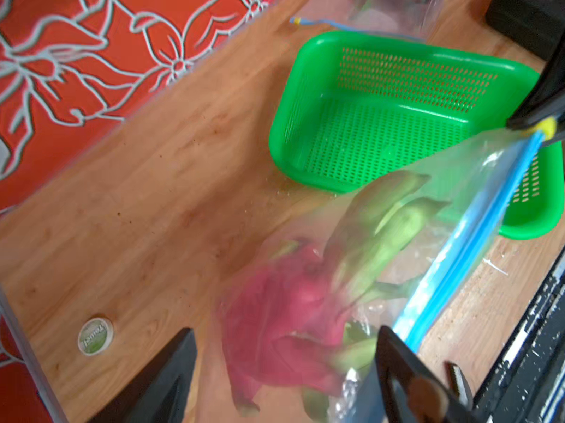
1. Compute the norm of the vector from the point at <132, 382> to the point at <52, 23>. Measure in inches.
around 19.7 in
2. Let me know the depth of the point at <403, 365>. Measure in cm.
around 7.5 cm
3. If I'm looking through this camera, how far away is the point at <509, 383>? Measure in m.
around 0.319 m
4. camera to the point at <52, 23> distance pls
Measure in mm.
around 338 mm
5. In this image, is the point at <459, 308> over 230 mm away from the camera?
yep
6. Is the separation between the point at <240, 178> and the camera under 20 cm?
nope
